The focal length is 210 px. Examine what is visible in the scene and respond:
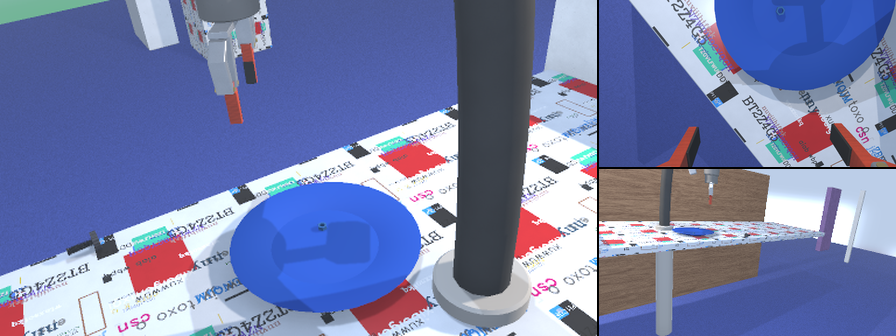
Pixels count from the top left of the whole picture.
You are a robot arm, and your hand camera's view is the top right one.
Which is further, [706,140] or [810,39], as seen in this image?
[706,140]

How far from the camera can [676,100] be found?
1001mm

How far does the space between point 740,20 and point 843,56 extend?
13.9 cm

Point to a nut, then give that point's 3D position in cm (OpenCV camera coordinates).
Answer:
[782,12], at (4.3, -8.7, 25.9)

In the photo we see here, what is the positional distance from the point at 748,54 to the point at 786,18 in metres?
0.065

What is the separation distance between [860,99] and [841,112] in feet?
0.107

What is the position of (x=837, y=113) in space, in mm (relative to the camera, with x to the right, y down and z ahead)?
(134, 45, 317)

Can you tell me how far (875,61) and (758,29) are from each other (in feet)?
0.539

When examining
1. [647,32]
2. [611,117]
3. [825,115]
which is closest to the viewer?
[825,115]

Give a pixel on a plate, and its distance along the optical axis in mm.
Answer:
(802, 38), 274 mm

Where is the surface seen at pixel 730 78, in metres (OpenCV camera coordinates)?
(-0.024, -0.006, 0.298)

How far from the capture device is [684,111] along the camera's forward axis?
101.9 cm

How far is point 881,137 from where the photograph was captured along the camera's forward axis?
331 millimetres

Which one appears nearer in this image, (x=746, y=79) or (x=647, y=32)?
(x=746, y=79)

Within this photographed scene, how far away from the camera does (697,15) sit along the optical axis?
26.9 centimetres

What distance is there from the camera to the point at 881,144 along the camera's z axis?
336 mm

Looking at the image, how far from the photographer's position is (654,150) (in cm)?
109.9

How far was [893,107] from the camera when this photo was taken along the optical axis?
31.3 centimetres

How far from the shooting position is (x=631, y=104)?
100.9 centimetres
